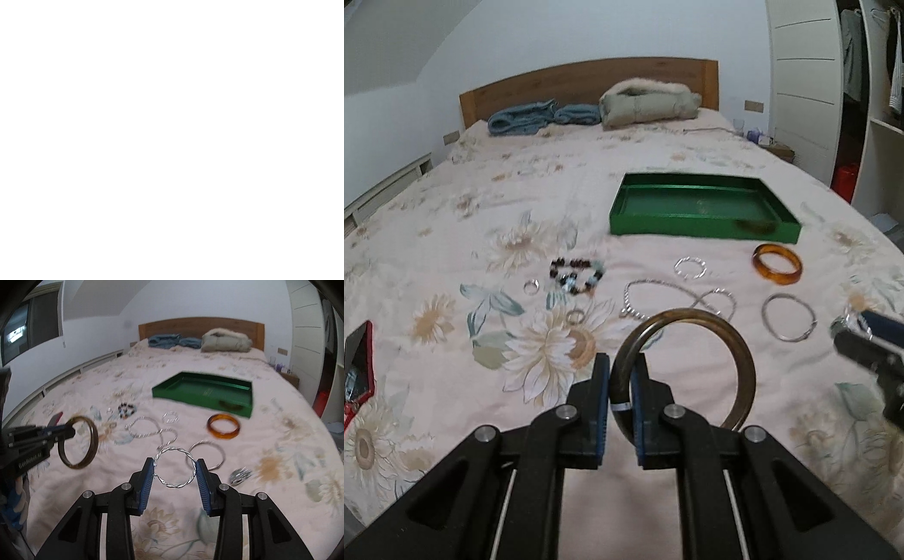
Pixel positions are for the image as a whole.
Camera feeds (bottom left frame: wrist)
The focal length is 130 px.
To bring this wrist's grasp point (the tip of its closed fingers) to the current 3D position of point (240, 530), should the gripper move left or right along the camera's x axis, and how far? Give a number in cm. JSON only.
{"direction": "right", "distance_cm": 2.9}

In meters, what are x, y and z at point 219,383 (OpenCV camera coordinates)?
(0.175, -0.173, 0.485)

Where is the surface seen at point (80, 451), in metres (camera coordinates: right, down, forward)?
(-0.215, 0.056, 0.246)

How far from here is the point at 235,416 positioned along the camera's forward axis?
0.305 meters

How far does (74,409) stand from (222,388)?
1.885 feet

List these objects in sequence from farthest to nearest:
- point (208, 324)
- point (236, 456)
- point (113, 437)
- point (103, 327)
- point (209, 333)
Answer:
point (103, 327) > point (208, 324) > point (209, 333) > point (113, 437) > point (236, 456)

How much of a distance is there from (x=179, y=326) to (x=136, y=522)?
2.046m

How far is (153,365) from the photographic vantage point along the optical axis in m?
0.825

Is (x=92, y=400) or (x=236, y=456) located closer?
(x=236, y=456)

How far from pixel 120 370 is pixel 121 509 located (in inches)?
39.74

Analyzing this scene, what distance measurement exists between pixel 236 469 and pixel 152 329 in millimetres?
2165

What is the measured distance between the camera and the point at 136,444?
0.845 ft

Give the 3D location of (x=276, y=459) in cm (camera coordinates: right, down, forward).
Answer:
(18.7, 6.1, 18.8)

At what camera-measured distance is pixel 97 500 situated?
0.063m

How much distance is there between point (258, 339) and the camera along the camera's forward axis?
1192 millimetres

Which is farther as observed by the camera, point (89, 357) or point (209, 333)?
point (89, 357)

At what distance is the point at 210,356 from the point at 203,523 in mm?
1211

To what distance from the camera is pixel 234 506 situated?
58 mm

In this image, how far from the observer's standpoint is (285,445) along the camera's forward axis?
20.7 cm

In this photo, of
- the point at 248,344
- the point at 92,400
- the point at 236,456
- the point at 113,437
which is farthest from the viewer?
the point at 248,344

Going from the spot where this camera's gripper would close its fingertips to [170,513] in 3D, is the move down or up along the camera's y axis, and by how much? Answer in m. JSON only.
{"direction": "down", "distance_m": 0.080}

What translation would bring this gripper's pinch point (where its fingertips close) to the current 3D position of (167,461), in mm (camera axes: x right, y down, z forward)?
(-15, 23, 95)

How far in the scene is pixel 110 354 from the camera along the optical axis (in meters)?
1.818

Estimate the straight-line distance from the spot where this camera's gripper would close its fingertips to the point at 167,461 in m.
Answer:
0.098

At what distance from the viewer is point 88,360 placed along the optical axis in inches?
57.15

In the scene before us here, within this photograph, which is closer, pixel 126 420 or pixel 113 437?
pixel 113 437

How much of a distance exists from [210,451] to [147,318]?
223.6cm
